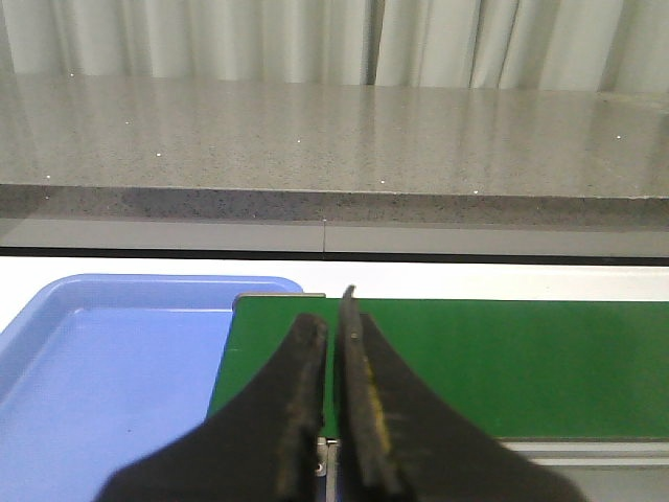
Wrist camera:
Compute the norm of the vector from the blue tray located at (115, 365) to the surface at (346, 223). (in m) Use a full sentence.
Measured in 3D, the distance from the blue tray located at (115, 365) to the surface at (346, 223) is 0.292 m.

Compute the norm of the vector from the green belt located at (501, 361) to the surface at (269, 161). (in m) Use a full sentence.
Measured in 3D, the distance from the green belt located at (501, 361) to the surface at (269, 161) is 0.412 m.

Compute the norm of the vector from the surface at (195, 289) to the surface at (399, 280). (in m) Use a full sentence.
Measured in 3D, the distance from the surface at (195, 289) to the surface at (399, 280) is 0.232 m.

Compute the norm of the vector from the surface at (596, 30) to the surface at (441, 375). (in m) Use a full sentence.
Measured in 3D, the distance from the surface at (596, 30) to the surface at (441, 375) is 1.031 m.

